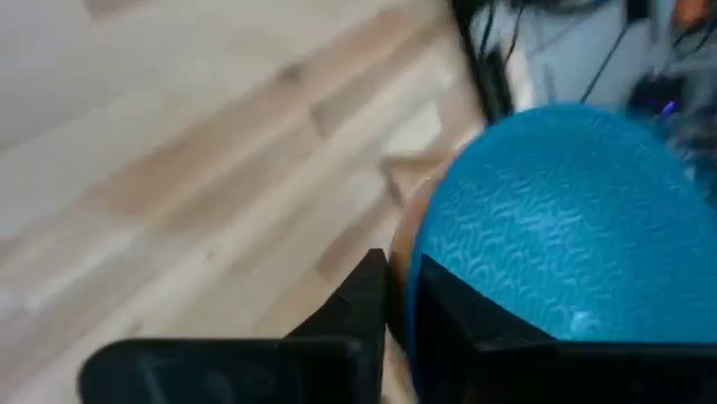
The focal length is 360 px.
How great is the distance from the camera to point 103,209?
260 mm

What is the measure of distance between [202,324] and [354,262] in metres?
0.181

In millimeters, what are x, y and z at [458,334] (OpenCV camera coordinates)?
(17, 23, 65)

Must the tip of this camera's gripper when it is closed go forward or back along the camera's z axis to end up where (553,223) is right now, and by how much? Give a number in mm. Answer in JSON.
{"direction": "forward", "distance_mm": 29}

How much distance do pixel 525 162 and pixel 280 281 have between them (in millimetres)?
295

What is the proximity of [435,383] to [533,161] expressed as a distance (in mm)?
83

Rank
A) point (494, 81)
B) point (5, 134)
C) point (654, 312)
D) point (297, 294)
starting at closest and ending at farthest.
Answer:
1. point (654, 312)
2. point (5, 134)
3. point (297, 294)
4. point (494, 81)

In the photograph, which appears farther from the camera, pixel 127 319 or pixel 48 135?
pixel 127 319

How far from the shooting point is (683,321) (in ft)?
0.462

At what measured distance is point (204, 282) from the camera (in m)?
0.315

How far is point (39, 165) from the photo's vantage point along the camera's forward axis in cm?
23.4

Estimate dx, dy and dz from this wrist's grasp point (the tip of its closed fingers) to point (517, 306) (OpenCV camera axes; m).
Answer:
(0.046, 0.019, 0.024)

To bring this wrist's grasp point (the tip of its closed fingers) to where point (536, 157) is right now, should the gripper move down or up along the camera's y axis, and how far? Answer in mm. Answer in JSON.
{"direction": "up", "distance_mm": 35}

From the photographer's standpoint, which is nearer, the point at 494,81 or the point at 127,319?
the point at 127,319

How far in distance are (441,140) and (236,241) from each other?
33.5 cm

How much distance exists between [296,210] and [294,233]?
24 millimetres

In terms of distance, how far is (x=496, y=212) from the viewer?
128 millimetres

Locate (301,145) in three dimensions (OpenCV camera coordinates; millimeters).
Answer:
(-63, -60, 371)

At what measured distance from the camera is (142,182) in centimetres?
27.6

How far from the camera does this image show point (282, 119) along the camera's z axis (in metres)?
0.353

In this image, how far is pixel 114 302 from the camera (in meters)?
0.270

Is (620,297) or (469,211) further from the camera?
(620,297)

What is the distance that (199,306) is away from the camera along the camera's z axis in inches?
12.38

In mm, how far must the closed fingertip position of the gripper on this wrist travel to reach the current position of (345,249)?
320

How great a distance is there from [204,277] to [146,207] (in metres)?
0.077

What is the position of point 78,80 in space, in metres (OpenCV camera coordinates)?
(-0.193, -0.084, 0.244)

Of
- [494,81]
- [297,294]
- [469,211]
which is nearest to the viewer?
[469,211]
